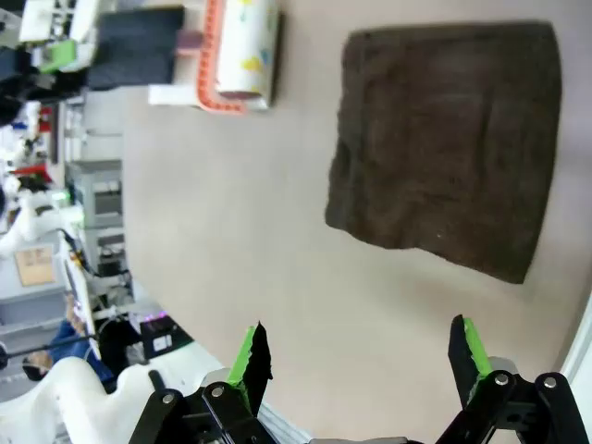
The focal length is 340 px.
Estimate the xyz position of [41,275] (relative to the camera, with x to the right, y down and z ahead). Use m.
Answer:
(-2.000, 0.344, 2.172)

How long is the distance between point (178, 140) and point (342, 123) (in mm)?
288

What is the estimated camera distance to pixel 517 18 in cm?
14.6

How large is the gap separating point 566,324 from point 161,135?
0.54m

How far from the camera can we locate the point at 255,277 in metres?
0.36

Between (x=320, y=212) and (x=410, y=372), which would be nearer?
(x=410, y=372)

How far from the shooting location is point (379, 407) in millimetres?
263

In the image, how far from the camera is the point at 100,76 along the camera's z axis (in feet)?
0.81

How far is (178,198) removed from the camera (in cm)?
46.6

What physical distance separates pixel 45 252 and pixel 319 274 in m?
2.65

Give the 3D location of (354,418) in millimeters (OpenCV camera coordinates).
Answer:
(61, 179, 287)

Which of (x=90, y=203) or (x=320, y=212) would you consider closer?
(x=320, y=212)

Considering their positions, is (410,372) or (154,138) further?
(154,138)

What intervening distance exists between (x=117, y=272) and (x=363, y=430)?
193.9cm

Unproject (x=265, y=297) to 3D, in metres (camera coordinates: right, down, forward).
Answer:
(-0.028, 0.069, 0.354)

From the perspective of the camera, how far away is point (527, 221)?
0.16 metres

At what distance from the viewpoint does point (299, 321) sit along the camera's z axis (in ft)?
1.05

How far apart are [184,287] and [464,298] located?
40.6 centimetres

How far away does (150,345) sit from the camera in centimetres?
182.6

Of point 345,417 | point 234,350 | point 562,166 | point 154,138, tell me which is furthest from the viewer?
point 154,138

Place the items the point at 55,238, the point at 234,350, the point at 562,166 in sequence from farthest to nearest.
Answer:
the point at 55,238 > the point at 234,350 > the point at 562,166

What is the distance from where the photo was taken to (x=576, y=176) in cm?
14.1

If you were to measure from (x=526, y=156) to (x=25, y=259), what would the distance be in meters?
2.86
